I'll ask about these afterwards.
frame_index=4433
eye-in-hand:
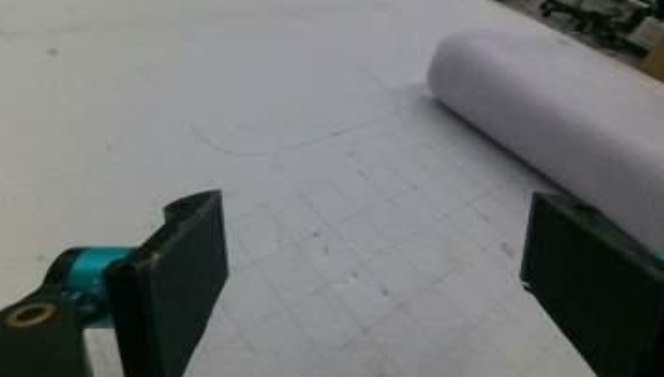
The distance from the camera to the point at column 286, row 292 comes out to 15.6 centimetres.
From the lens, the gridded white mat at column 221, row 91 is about 25.0 centimetres away.
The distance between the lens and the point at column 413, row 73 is 32.7 centimetres.
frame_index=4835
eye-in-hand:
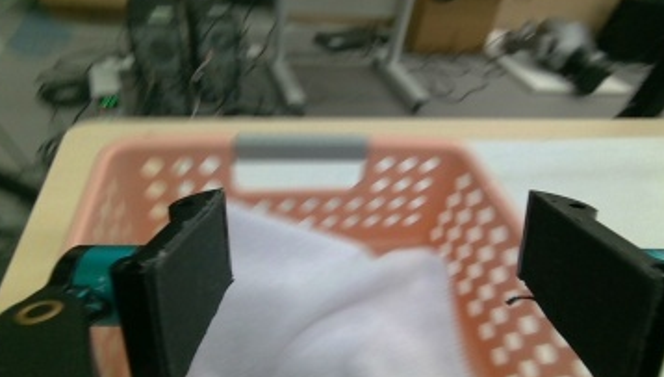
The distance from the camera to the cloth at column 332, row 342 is 22.9 centimetres.
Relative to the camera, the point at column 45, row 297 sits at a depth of 6.4 centimetres.
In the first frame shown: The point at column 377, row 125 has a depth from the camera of 25.8 centimetres.
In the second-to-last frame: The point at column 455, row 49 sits 26.4 centimetres from the camera.
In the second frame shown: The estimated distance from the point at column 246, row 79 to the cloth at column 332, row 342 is 172.0 centimetres.
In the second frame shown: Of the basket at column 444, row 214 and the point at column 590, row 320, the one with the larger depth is the basket at column 444, row 214.
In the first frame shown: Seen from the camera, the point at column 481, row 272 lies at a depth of 18.4 centimetres.
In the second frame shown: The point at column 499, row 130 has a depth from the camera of 48.3 centimetres.
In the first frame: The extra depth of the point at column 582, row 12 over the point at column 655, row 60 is 41.8 centimetres.
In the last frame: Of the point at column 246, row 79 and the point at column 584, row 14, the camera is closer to the point at column 246, row 79.
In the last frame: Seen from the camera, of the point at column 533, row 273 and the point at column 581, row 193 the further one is the point at column 581, row 193.
